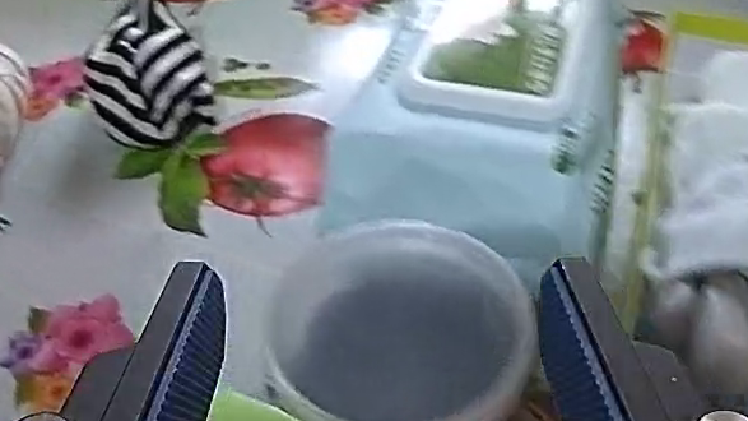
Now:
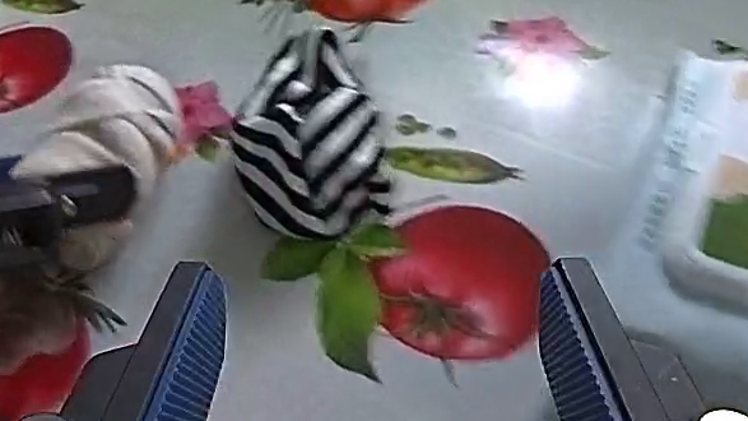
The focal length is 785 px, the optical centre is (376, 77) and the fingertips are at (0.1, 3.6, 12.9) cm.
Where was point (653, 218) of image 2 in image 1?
[389, 64]
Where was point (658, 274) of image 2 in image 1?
[391, 98]
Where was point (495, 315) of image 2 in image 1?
[297, 183]
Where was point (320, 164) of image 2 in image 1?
[152, 83]
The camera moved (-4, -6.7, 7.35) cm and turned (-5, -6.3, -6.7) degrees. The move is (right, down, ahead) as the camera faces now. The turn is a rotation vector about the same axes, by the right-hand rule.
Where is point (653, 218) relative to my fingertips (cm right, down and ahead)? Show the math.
Same point in image 1: (389, 64)
Lens distortion: large, but it has little effect on this depth
With the camera's turn undone = (389, 64) rotated by (5, 6.3, 6.7) degrees = (481, 2)
Disparity in y = 2 - 218 = -216 px
Pixels from centre = 2 - 77 = -75 px
Depth = (focal length * move down - pixels from centre * move ahead) / disparity = (785 * (-6.7) - (-75) * 7.35) / (-216) = (-5259.5 - (-551.25)) / (-216) = -4708.25 / (-216) = 21.8 cm
Right of the camera ≈ 8.1 cm
Down from the camera ≈ 4.1 cm
Offset = (right, down, depth) - fingertips = (8.1, 4.1, 21.8) - (0.1, 3.6, 12.9) = (8.0, 0.5, 8.9) cm
Between the fingers? no
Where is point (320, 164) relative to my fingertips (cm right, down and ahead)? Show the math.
Same point in image 1: (152, 83)
Lens distortion: small
With the camera's turn undone = (152, 83) rotated by (5, 6.3, 6.7) degrees = (247, -6)
Disparity in y = -6 - 164 = -170 px
Pixels from centre = -6 - 77 = -83 px
Depth = (focal length * move down - pixels from centre * move ahead) / disparity = (785 * (-6.7) - (-83) * 7.35) / (-170) = (-5259.5 - (-610.05)) / (-170) = -4649.45 / (-170) = 27.3 cm
Right of the camera = (x - centre x) * depth / focal length = (320 - 376) * 27.3 / 785 = -1.9 cm
Down from the camera = (y - centre y) * depth / focal length = (164 - 77) * 27.3 / 785 = 3.0 cm
Offset = (right, down, depth) - fingertips = (-1.9, 3.0, 27.3) - (0.1, 3.6, 12.9) = (-2.0, -0.6, 14.4) cm
Between the fingers? no
